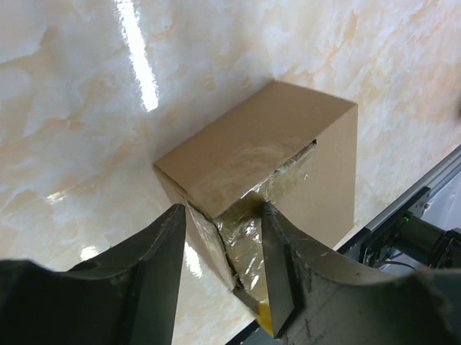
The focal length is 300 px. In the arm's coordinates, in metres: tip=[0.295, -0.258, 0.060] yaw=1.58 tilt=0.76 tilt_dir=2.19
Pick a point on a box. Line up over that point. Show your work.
Box: at (281, 149)
Spot straight below the gripper: (222, 211)
Gap right in the picture ≈ 0.032 m
Gap up in the picture ≈ 0.028 m
Picture right, in the arm's axes = (cos(yaw), sin(yaw)) = (cos(1.58), sin(1.58)) = (-0.009, 1.000)
Picture up, in the arm's axes = (-sin(yaw), cos(yaw)) = (-1.000, -0.009)
Move = gap right * picture right + gap up * picture up = 0.032 * (-0.009, 1.000) + 0.028 * (-1.000, -0.009) = (-0.028, 0.032) m
New position = tip + move = (0.295, -0.258) + (-0.028, 0.032) = (0.267, -0.226) m
Distance to move = sqrt((-0.028)^2 + 0.032^2) = 0.043 m
Lined up to begin with (within 0.02 m)? 0.043 >= 0.02, so no
